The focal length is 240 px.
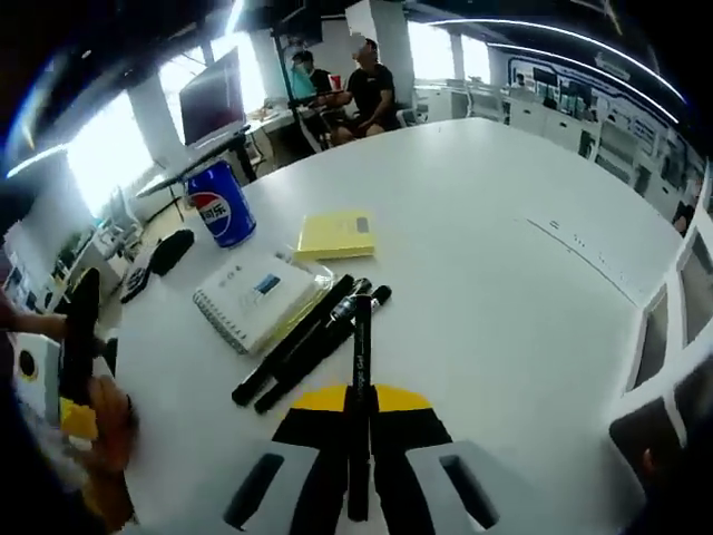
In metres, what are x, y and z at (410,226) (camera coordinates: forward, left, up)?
(0.251, -0.054, 0.054)

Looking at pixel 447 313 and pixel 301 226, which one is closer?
pixel 447 313

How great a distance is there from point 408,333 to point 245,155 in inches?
29.96

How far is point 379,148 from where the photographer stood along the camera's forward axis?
45.2 cm

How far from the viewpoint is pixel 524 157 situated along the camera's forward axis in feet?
1.231

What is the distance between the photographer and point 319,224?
25.3cm

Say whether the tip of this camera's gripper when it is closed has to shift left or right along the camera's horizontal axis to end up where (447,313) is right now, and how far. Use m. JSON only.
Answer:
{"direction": "right", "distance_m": 0.056}

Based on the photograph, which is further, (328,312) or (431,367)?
(328,312)

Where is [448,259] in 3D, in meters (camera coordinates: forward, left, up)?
(0.211, -0.082, 0.016)

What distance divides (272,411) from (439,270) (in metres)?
0.180

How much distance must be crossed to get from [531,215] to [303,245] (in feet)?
0.929

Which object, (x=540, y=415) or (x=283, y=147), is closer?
(x=540, y=415)

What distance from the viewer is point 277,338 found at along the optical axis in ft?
0.560

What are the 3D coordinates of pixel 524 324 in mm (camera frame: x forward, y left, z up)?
(152, -130, -39)

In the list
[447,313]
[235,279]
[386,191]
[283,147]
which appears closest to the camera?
[447,313]

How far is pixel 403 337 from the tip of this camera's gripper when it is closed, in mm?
46

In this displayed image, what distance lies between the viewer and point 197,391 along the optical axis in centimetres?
15.2

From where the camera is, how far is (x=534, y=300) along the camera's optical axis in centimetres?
16.3

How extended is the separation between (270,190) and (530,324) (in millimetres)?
432

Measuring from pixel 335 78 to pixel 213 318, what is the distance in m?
1.730

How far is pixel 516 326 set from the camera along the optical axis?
15.3 centimetres

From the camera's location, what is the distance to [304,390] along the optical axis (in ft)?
0.488

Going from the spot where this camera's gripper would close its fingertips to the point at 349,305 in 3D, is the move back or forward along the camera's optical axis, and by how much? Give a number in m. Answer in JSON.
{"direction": "forward", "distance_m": 0.056}

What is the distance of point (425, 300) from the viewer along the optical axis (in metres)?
0.185

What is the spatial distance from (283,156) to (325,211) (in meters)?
2.010

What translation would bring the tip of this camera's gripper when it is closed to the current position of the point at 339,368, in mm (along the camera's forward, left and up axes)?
(30, 27, -10)

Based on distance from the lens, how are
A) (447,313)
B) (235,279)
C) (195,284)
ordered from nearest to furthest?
1. (447,313)
2. (235,279)
3. (195,284)
